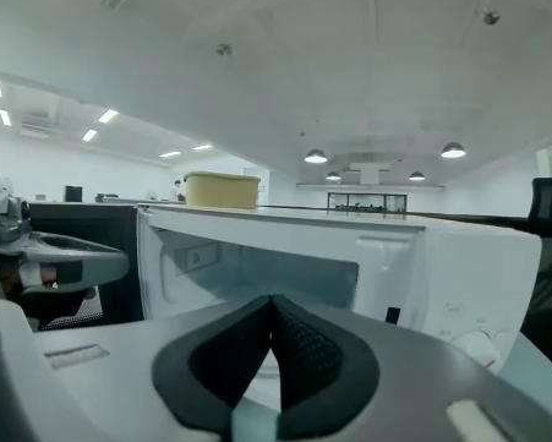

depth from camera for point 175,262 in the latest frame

around 33 cm

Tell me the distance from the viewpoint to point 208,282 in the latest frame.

around 41 cm

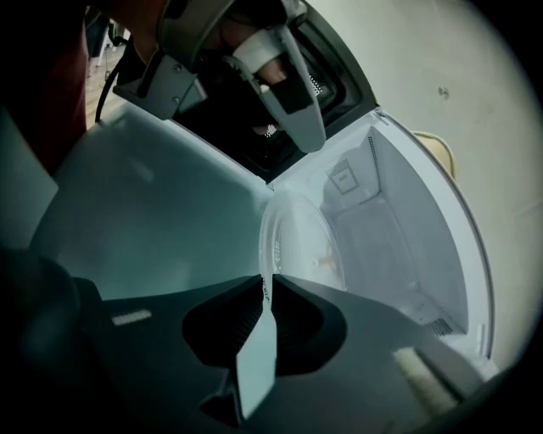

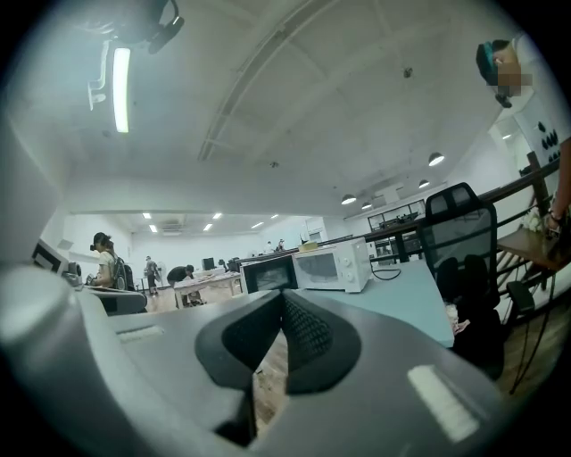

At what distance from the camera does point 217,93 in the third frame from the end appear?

around 275 cm

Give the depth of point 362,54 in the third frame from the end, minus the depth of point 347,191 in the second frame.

186 cm

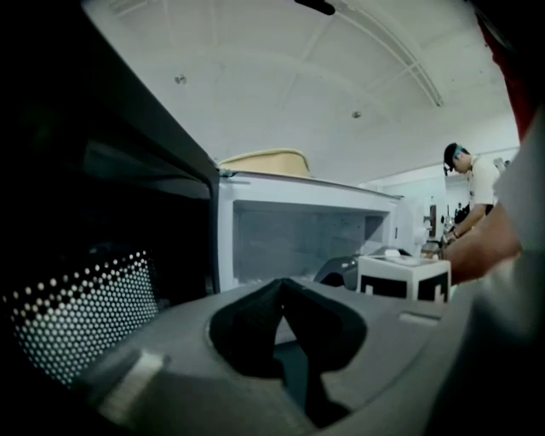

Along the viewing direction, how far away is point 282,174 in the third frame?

around 431 cm

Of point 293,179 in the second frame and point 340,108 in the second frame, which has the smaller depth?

point 340,108 in the second frame

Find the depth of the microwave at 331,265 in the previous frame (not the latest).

around 80 cm

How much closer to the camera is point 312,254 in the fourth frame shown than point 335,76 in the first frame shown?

228 cm

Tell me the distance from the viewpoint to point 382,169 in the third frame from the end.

around 21 cm

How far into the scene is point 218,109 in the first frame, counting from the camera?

around 293 cm

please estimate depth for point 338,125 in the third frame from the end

around 16 cm

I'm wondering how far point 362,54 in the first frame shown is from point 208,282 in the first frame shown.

around 369 cm

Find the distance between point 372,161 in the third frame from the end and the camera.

around 21 cm

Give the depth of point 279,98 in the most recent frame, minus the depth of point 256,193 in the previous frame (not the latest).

-148 cm

